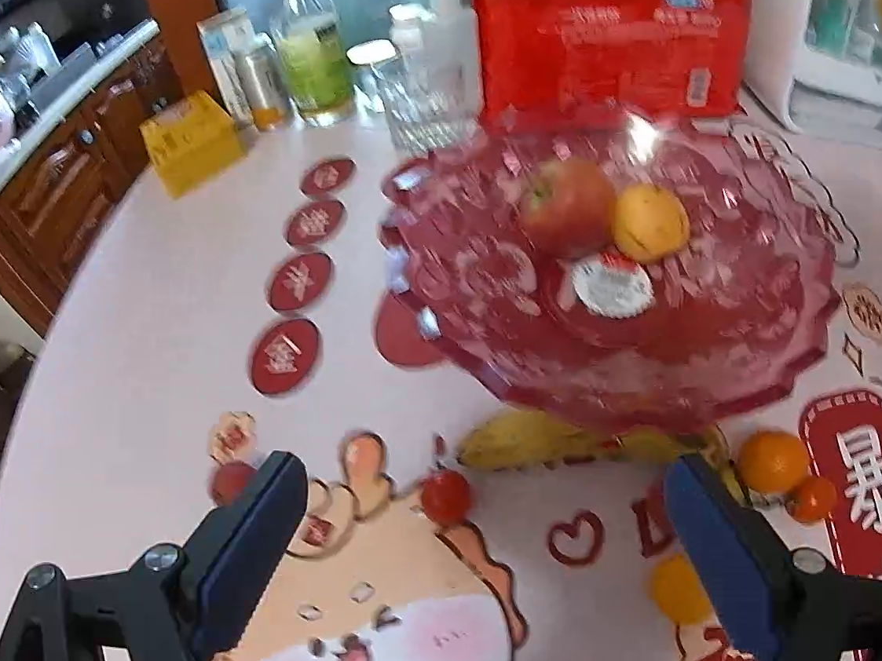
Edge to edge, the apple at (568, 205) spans 6 cm.
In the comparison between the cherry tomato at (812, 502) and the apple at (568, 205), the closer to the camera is the cherry tomato.
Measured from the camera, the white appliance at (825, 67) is 34 cm away.
